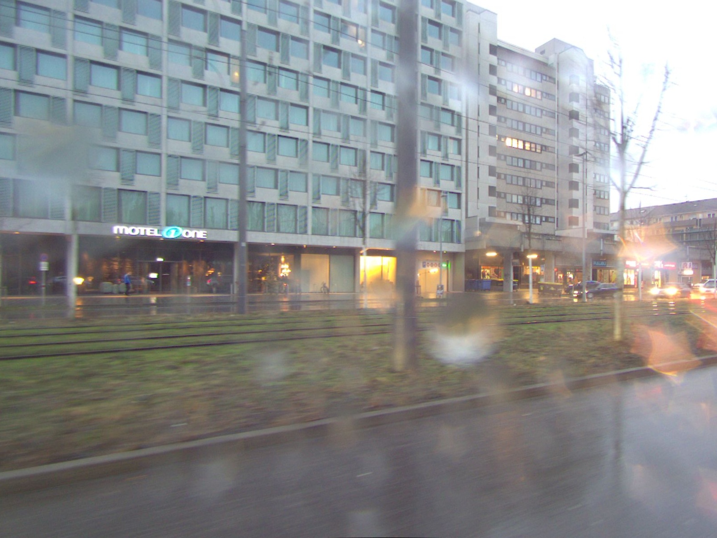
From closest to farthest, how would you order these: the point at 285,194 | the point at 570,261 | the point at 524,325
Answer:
the point at 524,325, the point at 285,194, the point at 570,261

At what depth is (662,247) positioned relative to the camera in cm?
6277

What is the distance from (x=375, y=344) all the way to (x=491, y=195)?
2265 inches

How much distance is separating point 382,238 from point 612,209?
545cm

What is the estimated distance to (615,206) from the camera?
27.8 ft

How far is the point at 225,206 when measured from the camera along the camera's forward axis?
36344mm

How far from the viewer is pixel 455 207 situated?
46672 mm

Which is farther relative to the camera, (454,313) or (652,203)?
(652,203)

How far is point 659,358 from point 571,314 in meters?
7.27

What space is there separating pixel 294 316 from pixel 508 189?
6002 cm

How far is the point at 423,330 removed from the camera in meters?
9.62

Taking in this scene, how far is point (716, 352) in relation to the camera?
7448 millimetres

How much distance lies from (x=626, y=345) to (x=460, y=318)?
16.2ft

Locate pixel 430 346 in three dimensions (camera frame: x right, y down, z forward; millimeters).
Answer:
(1317, 1348, 7880)

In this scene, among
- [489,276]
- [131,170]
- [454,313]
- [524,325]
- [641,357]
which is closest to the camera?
[641,357]

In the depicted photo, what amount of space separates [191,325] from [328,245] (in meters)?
31.9

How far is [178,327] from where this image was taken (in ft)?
34.0

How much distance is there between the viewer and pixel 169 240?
36358mm

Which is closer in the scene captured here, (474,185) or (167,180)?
(167,180)

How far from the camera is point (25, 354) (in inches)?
279

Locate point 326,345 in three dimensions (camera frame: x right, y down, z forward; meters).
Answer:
(-0.57, 1.33, 8.03)

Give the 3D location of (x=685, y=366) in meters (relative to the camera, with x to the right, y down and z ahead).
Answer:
(5.24, 1.50, 6.71)
